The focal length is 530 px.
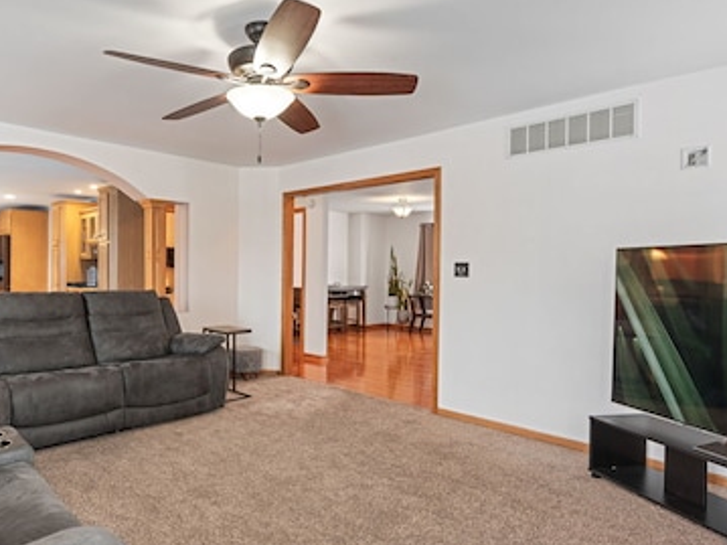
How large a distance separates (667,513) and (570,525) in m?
0.58

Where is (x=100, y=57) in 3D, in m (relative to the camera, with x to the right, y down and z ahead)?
(-1.48, -1.21, 2.71)

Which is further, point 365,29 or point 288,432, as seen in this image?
point 288,432

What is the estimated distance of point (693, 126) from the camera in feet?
11.7

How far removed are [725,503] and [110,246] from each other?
648 centimetres

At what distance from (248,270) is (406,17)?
3978mm

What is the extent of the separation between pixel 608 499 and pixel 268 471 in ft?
5.94

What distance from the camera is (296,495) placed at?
2814 mm

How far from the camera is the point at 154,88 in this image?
3.23 meters

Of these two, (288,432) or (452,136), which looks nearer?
(288,432)

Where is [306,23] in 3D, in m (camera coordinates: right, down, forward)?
(-0.23, -0.95, 2.00)

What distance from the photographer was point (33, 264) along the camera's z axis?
8.43 m

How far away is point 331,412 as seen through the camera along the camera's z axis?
4487 mm

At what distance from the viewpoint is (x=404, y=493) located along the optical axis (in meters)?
2.96

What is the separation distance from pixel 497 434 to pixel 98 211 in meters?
6.28

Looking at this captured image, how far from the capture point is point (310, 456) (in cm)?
340

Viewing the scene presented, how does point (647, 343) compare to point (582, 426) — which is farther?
point (582, 426)

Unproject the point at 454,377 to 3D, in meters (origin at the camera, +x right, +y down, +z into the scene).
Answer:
(0.69, 0.86, 4.61)

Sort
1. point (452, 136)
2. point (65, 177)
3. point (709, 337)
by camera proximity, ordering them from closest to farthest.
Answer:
point (709, 337) < point (452, 136) < point (65, 177)

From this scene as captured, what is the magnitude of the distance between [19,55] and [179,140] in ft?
6.55

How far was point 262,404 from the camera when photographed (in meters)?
4.61

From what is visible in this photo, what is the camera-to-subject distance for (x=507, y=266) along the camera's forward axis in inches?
171

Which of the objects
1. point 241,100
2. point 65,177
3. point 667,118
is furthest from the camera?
point 65,177
